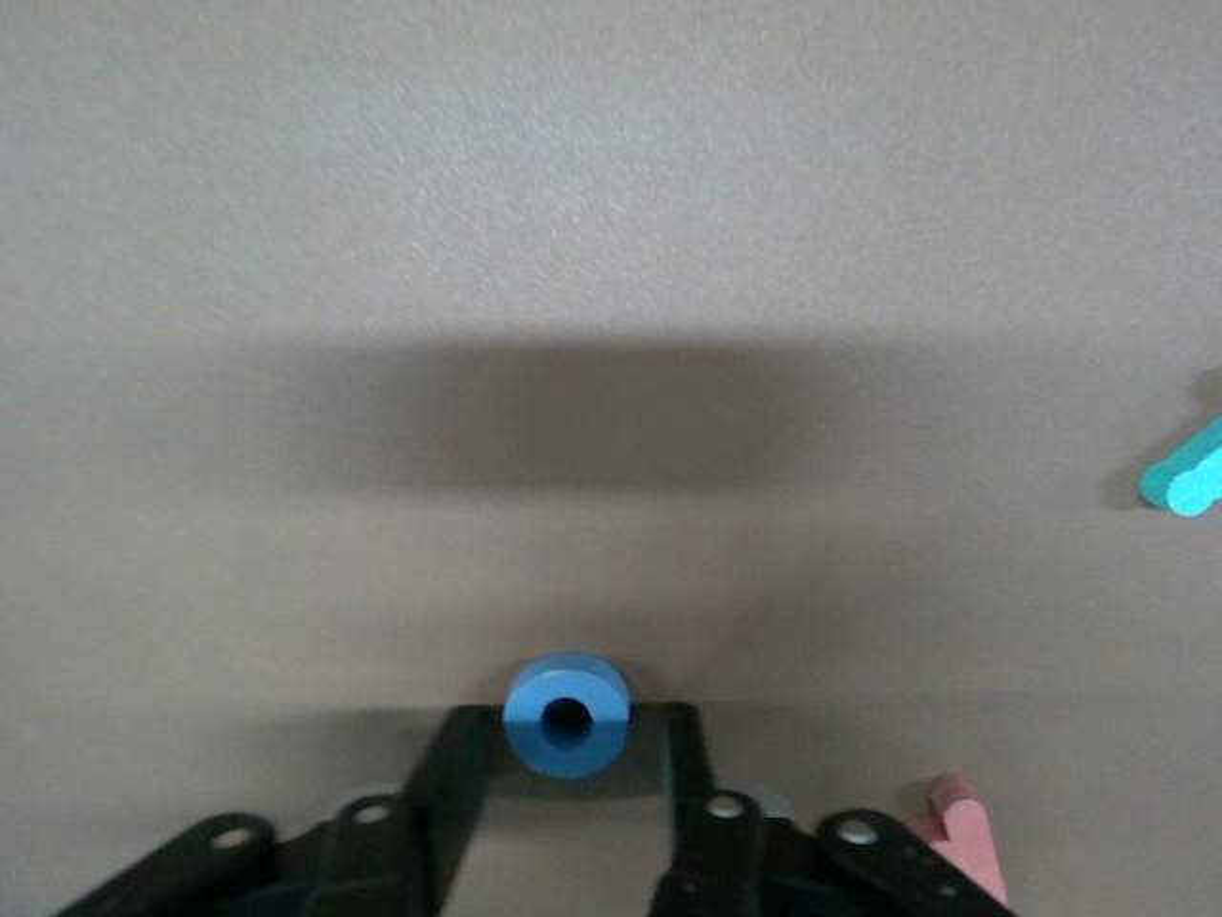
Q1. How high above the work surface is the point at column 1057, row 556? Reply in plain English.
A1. Its height is 0.0 inches.

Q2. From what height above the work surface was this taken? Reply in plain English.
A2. The camera is at 5.5 inches.

